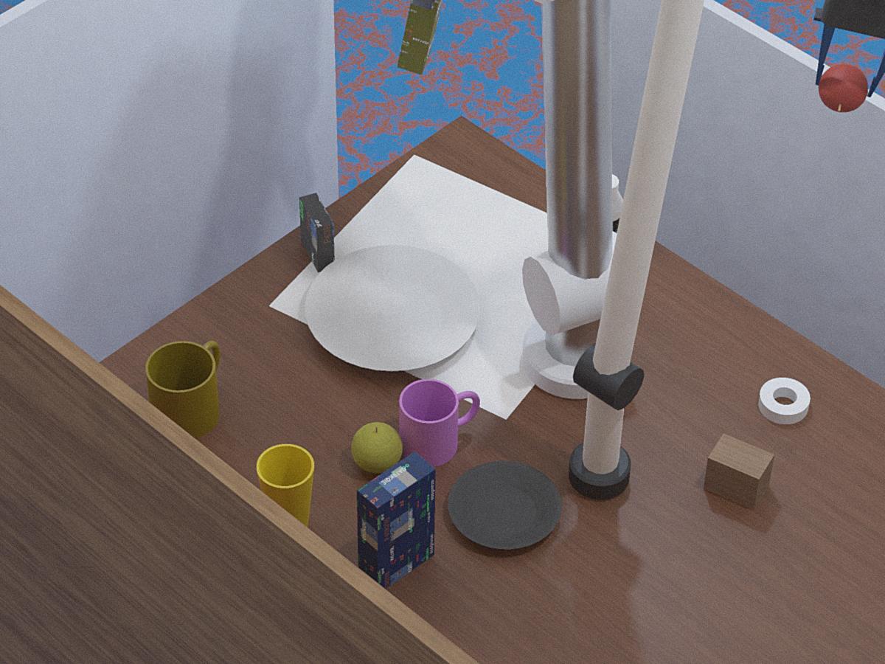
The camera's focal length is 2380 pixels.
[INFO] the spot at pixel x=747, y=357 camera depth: 3.21 m
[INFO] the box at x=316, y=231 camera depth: 3.25 m
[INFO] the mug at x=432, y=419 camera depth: 3.11 m
